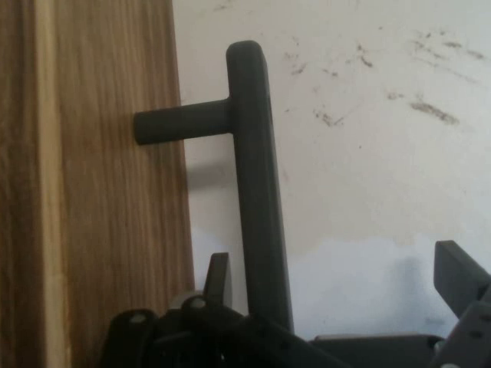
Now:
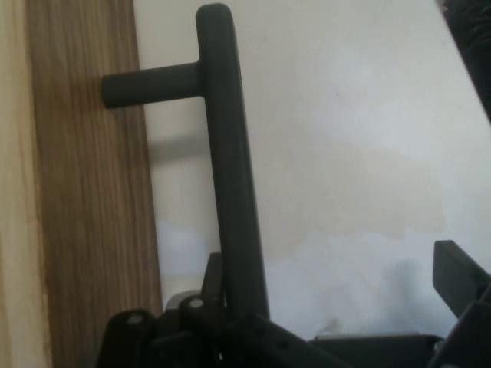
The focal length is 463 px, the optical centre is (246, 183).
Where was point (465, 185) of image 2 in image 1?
out of view
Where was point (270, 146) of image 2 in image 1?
out of view
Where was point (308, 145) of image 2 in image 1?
out of view
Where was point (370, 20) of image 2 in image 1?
out of view
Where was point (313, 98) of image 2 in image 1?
out of view
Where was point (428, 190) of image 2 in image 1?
out of view
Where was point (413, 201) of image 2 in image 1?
out of view
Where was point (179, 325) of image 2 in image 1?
on the gripper
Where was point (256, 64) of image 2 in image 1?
out of view
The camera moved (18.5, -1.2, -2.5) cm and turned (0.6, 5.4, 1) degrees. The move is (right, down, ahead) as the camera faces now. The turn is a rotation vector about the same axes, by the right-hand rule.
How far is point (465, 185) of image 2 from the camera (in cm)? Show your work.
Match in image 1: out of view, so can't triangulate
Depth by eye ~ 22.9 cm
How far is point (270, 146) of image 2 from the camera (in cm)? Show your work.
Match in image 1: out of view, so can't triangulate
Depth by eye ~ 24.3 cm
